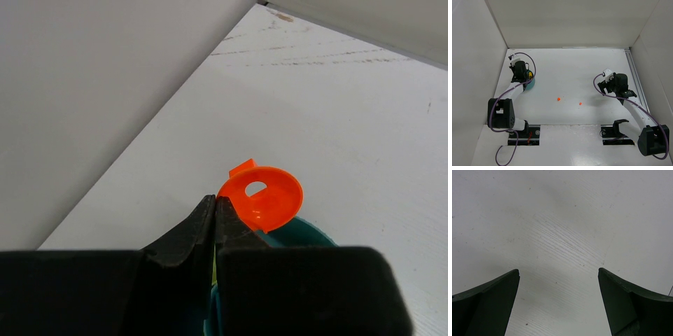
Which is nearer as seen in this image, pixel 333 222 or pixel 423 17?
pixel 333 222

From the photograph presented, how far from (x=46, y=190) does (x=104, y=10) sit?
0.645ft

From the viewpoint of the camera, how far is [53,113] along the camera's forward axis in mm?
258

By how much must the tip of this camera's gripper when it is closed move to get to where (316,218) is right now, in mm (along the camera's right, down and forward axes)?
(103, 34, 145)

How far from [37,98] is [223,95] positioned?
0.21m

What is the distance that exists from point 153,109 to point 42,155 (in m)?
0.15

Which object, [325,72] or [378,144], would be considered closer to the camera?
[378,144]

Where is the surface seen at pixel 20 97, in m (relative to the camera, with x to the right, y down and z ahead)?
(-0.172, -0.062, 0.227)

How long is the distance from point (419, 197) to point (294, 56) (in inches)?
9.47

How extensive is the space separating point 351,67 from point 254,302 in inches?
16.22

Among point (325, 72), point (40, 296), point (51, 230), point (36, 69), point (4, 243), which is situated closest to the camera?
point (40, 296)

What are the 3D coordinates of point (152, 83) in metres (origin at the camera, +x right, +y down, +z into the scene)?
(-0.095, -0.114, 0.351)

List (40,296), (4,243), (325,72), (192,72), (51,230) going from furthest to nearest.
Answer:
(192,72), (325,72), (51,230), (4,243), (40,296)

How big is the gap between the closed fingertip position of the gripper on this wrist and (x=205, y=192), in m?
0.17

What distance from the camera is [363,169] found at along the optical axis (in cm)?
31.1

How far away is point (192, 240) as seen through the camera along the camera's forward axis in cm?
8.6

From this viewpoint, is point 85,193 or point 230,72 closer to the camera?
point 85,193

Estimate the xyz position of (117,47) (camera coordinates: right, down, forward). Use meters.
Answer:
(-0.112, -0.127, 0.279)

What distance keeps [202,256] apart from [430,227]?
0.954ft

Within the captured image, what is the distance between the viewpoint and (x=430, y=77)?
1.158ft

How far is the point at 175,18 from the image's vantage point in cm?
32.4

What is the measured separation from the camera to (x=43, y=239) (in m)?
0.33

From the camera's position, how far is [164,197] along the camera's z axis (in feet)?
1.05

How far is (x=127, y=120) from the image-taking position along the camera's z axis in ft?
1.14

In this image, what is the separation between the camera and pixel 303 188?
31.0cm

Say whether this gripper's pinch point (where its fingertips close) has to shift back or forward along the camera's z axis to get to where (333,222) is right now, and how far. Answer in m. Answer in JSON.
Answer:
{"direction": "forward", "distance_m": 0.142}

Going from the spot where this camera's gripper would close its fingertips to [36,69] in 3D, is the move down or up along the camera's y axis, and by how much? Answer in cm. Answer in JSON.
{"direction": "up", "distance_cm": 10.1}
